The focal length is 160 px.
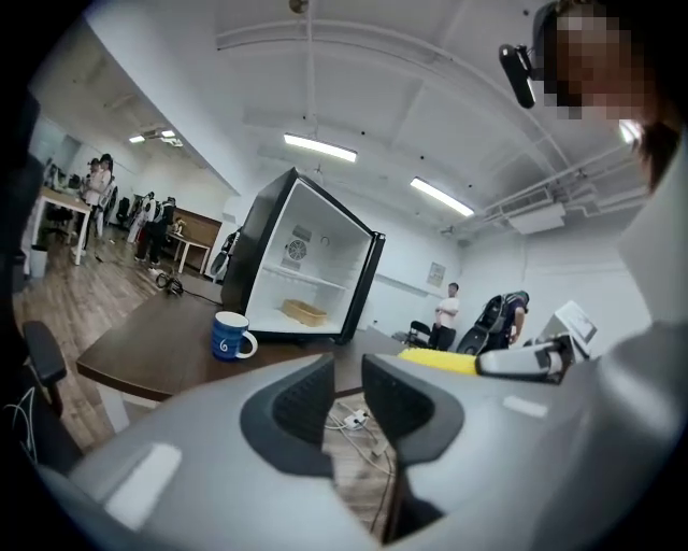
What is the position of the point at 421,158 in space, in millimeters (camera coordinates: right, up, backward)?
(1344, 2099, -2434)

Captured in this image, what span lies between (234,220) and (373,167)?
347.2cm

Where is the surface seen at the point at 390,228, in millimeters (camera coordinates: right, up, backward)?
(1126, 1194, -4107)

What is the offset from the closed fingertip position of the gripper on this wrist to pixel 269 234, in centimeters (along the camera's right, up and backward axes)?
(-20.5, 15.4, -26.7)

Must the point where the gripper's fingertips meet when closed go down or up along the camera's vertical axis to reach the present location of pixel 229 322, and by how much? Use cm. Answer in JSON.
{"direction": "down", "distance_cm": 4.7}

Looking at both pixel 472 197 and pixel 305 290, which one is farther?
pixel 472 197

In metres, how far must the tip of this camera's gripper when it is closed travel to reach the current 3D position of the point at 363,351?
0.592

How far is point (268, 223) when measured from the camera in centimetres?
37.0

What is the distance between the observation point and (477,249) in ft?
12.476

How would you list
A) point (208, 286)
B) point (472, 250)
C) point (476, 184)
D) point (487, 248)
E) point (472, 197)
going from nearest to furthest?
point (208, 286), point (476, 184), point (472, 197), point (487, 248), point (472, 250)

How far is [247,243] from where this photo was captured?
0.447 metres

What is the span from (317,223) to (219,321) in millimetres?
517

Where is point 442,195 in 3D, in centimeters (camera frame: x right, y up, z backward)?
(161.3, 134.7, -238.6)

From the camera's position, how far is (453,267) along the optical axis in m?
4.336

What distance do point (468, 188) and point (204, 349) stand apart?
4093 mm

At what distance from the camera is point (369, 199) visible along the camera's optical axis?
4062 mm

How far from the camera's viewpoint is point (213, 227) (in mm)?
3301

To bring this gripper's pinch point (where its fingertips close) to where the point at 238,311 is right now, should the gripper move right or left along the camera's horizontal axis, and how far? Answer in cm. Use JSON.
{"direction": "left", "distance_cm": 28.9}

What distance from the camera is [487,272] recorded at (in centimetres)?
333.3

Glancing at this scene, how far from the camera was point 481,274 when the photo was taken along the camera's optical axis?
3.523 meters

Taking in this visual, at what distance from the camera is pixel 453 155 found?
2104 millimetres

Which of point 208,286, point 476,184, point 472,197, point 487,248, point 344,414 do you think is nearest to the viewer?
point 208,286

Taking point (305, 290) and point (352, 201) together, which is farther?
point (352, 201)

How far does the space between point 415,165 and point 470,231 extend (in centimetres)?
247.4

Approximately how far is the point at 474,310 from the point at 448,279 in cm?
119.7

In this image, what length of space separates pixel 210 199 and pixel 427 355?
5.040 metres

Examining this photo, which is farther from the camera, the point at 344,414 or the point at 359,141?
the point at 359,141
